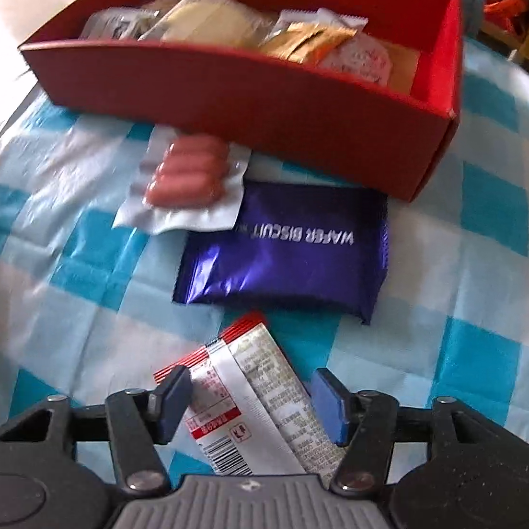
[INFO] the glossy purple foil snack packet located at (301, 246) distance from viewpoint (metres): 0.171
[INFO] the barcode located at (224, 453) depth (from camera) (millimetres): 155
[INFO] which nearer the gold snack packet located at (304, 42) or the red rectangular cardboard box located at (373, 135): red rectangular cardboard box
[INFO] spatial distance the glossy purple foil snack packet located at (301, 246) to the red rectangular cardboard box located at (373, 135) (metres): 0.064
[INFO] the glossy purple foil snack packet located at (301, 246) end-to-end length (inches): 4.0
